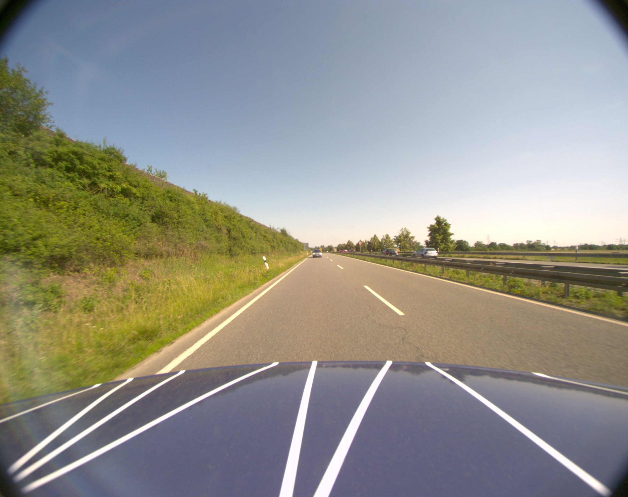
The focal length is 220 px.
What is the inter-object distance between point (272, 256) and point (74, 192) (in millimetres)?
24972

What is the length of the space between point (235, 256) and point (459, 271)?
1550 centimetres

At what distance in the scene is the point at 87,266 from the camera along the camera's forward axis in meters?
6.46

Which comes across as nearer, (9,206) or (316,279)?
(9,206)

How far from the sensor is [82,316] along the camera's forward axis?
203 inches

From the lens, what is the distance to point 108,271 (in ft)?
24.3

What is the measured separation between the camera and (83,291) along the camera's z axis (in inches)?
242

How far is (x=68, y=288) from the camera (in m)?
5.93

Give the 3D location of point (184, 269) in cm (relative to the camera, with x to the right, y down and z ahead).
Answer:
(-636, 91, 1072)

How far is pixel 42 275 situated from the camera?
5.54m

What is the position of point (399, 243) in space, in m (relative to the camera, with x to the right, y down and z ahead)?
(21.96, -1.94, 57.32)

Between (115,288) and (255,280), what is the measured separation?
482cm

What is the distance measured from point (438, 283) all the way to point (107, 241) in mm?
12725

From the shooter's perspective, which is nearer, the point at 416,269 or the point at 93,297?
the point at 93,297

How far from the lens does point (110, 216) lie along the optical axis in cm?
839

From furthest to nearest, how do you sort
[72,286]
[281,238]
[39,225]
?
[281,238], [72,286], [39,225]

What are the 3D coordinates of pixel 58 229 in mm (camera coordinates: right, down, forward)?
(-6852, -557, 5874)

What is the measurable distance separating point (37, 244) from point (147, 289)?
9.26 ft

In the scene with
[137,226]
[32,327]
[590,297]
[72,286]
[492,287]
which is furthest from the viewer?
[137,226]

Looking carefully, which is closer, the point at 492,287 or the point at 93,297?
the point at 93,297

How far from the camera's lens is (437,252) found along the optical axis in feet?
84.3

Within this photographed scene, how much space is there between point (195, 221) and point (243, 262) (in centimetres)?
583

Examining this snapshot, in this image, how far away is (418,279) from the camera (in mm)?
10885
